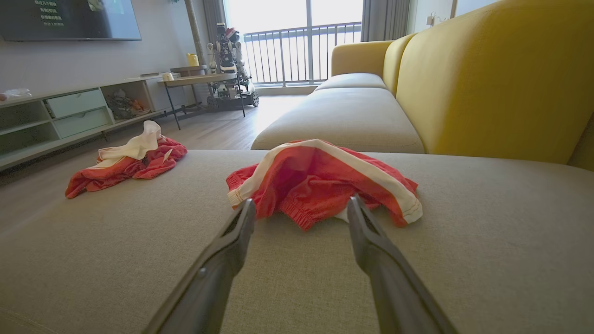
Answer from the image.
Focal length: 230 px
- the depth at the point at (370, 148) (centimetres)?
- 70.2 cm
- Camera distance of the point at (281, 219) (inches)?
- 12.3 in
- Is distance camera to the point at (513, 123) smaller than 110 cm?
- yep
